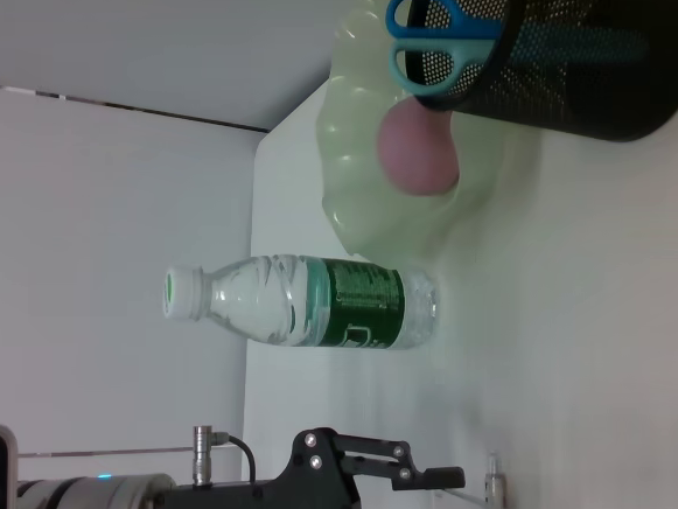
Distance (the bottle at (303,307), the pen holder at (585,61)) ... 22.4 cm
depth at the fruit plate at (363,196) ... 52.2 cm
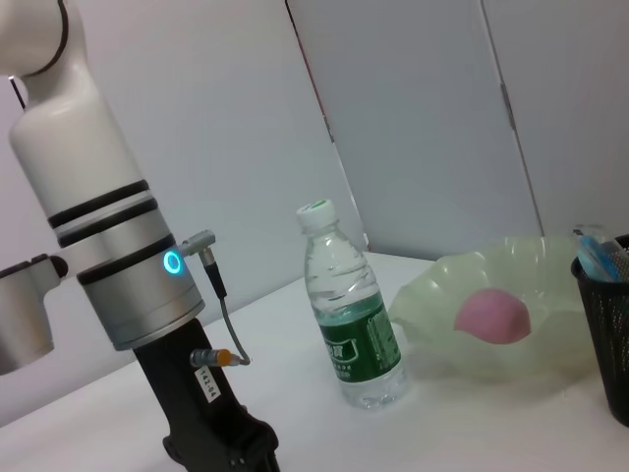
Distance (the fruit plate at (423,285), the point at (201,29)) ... 51.1 cm
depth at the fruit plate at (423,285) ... 59.8 cm
